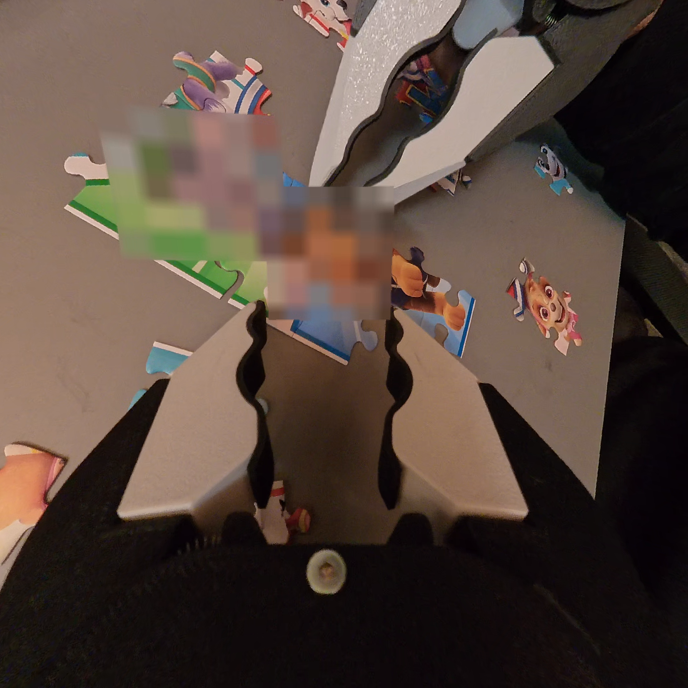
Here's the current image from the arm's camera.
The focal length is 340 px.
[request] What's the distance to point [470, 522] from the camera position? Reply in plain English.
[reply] The camera is 6.3 cm from point [470, 522].
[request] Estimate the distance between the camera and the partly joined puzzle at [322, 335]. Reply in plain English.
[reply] 16.6 cm from the camera.
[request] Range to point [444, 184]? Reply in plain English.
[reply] Close to 22.8 cm.
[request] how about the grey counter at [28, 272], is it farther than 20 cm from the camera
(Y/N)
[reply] N
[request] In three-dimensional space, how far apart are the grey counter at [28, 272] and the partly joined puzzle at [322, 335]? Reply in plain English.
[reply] Roughly 11.6 cm.
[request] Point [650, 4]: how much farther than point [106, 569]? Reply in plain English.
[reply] The gap is 6.6 cm.
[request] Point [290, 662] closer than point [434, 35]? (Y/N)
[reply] Y
